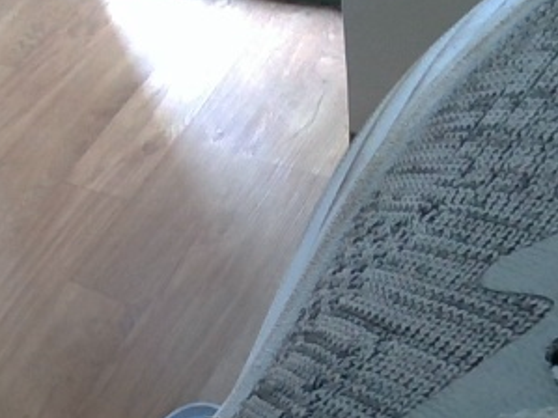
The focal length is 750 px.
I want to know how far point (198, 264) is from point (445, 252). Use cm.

87.7 cm.

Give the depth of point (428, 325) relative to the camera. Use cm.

8.9 cm.

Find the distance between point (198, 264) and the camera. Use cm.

96.1 cm.

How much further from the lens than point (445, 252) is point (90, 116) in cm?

111.5 cm.

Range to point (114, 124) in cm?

118.9 cm.

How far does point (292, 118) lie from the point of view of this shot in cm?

112.5 cm.

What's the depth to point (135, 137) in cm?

116.0 cm.

